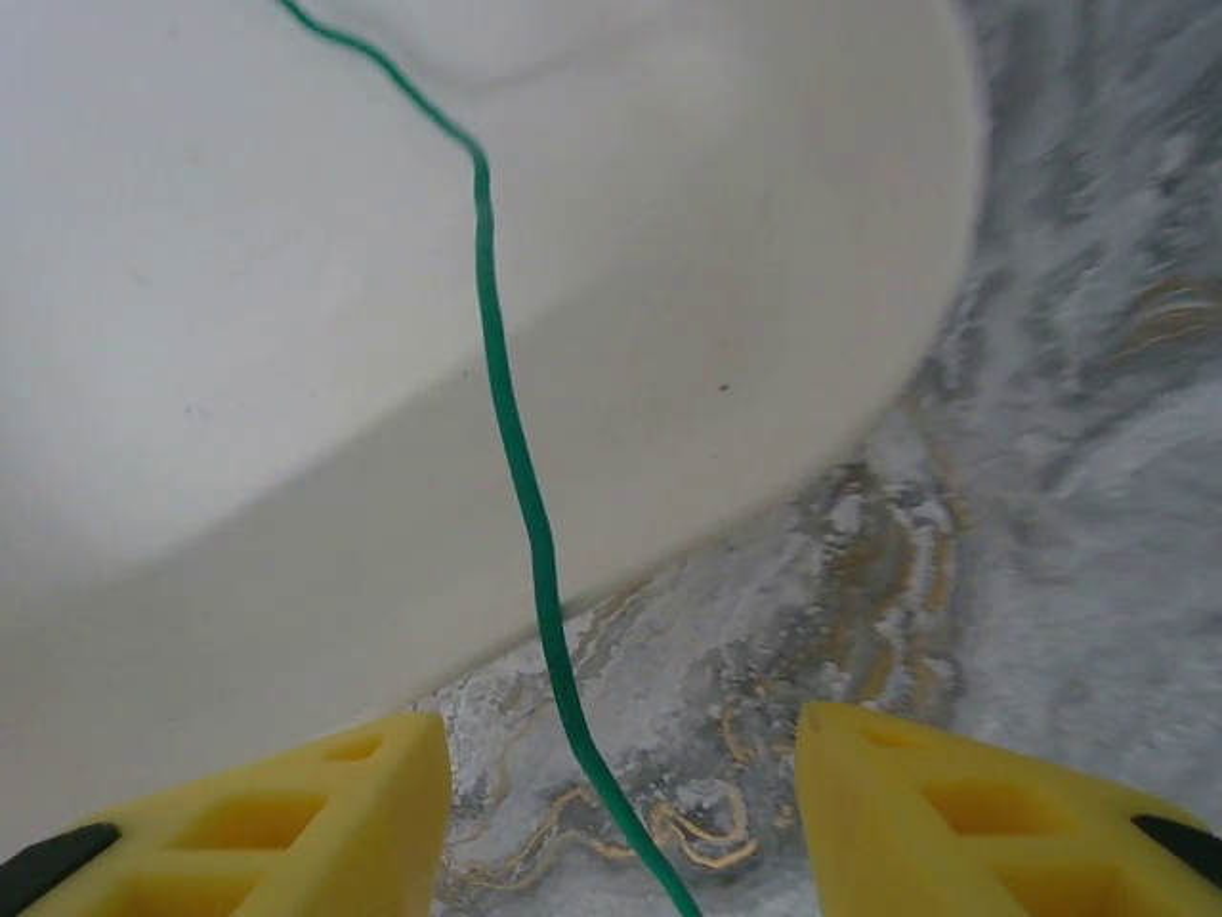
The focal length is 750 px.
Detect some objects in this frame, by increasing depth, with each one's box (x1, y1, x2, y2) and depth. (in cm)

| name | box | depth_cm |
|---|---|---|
| green cable | [277, 0, 701, 917] | 17.8 |
| white plastic container | [0, 0, 981, 852] | 19.3 |

